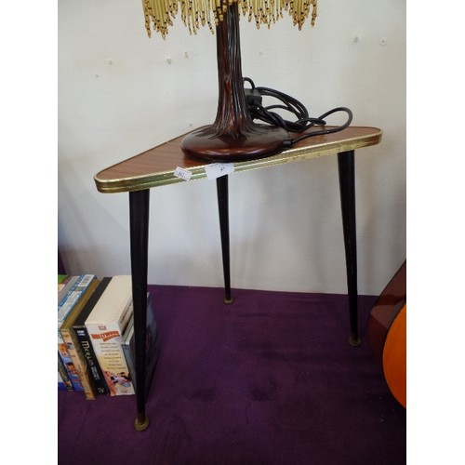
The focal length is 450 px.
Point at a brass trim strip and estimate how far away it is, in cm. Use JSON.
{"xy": [239, 166], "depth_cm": 66.5}
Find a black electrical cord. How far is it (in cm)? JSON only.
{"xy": [291, 108], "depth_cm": 83.3}
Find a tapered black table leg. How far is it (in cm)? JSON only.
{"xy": [140, 292], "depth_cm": 73.8}
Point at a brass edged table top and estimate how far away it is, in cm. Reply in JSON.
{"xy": [175, 157], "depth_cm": 72.6}
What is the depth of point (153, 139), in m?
1.081
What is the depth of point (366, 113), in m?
0.968
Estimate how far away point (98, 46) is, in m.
1.001
